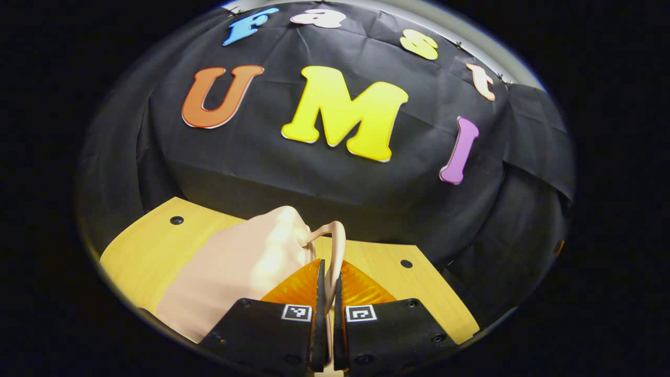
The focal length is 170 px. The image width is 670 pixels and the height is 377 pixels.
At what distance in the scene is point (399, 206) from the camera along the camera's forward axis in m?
0.560

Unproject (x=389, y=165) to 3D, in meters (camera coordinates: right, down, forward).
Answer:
(0.174, -0.090, 0.500)

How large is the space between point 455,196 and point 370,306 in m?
0.728

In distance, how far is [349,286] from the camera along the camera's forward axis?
0.301ft

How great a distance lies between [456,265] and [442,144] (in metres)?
0.691

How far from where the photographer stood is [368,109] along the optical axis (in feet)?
1.415

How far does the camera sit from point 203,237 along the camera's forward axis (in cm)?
37.0

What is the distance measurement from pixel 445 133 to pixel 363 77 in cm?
37.5

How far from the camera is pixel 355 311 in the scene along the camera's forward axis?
0.061 m

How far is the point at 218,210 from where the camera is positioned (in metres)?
0.486

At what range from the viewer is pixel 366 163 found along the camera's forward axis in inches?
19.25

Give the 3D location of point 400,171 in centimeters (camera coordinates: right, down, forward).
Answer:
(21.5, -6.9, 51.3)

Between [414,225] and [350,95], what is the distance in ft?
1.931

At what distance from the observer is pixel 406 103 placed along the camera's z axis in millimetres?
435

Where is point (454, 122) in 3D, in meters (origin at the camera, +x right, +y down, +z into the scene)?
(0.469, -0.300, 0.475)

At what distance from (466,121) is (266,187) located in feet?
2.702

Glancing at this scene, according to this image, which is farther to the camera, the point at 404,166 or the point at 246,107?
the point at 404,166

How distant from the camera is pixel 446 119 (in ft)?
1.532

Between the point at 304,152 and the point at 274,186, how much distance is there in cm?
14.6
